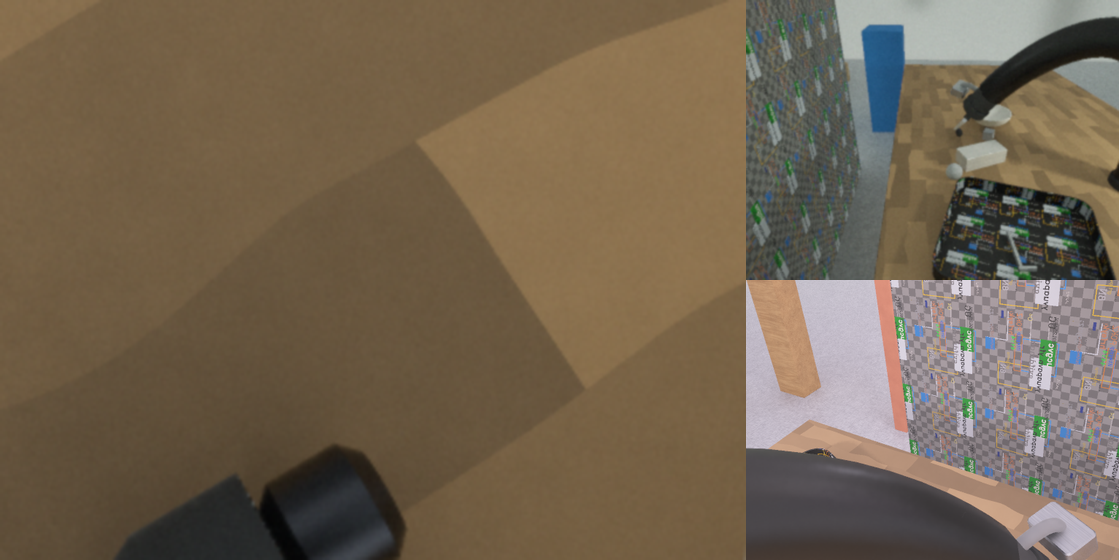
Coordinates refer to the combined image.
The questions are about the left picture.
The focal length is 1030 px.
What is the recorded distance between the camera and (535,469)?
0.137 m

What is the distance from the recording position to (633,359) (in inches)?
5.58

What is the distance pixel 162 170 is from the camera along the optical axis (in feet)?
0.460

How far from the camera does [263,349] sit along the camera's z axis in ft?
0.448

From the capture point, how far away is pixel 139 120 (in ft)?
0.463

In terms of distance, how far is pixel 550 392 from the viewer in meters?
0.140

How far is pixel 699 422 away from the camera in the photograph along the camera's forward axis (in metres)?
0.141
